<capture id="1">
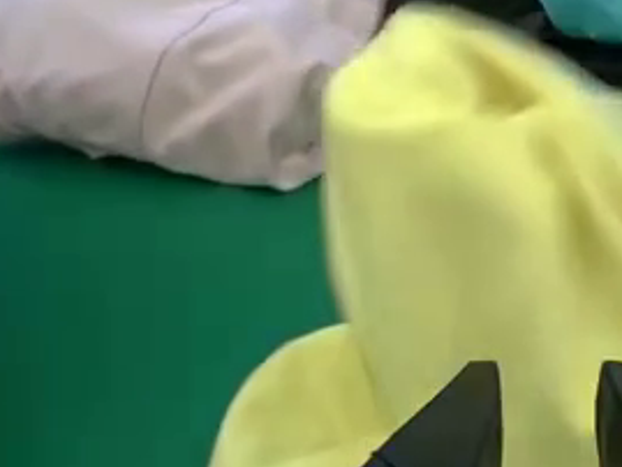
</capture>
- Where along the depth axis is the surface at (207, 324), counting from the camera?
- ~387 mm
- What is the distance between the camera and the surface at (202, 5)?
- ~543 mm
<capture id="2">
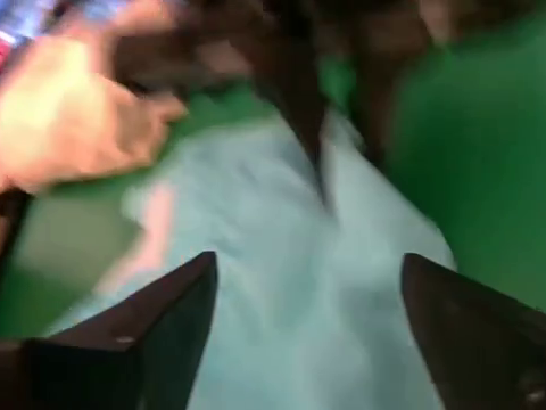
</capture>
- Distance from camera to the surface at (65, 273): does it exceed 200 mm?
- yes
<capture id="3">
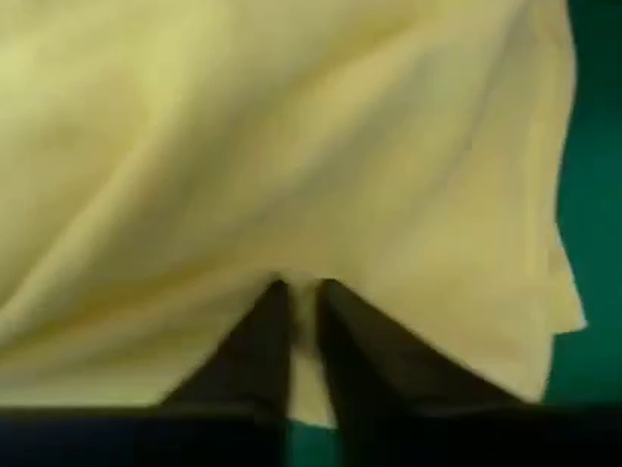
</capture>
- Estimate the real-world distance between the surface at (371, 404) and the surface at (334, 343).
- ~19 mm
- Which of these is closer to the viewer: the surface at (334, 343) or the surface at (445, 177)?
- the surface at (334, 343)
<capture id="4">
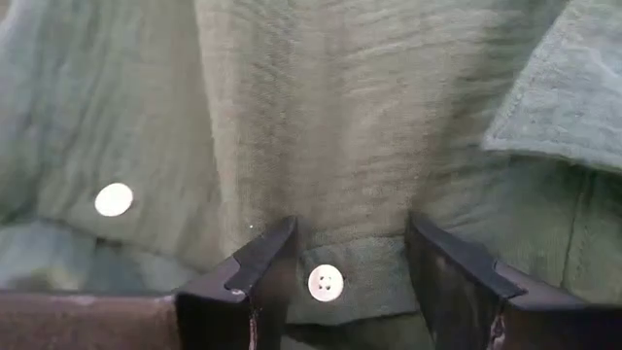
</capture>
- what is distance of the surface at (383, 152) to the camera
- ~99 mm
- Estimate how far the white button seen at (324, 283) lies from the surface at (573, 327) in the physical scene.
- ~66 mm
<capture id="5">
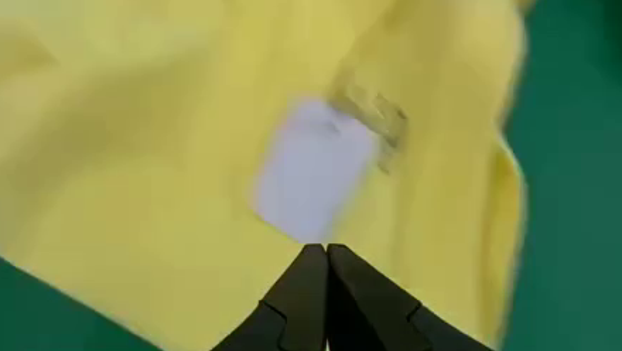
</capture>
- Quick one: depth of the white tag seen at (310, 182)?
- ~168 mm
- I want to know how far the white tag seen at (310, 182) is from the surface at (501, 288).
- ~85 mm
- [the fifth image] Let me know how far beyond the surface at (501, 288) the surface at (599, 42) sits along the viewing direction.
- ~35 mm
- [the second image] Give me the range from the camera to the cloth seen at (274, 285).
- ~227 mm
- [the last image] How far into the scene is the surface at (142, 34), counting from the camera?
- ~156 mm
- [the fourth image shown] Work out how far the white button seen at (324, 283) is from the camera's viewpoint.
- ~98 mm
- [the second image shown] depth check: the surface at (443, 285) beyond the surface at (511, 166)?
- no
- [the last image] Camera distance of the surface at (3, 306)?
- ~144 mm
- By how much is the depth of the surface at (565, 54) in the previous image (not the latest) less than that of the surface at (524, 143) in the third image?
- 49 mm
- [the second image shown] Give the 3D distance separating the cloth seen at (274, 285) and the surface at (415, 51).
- ~147 mm
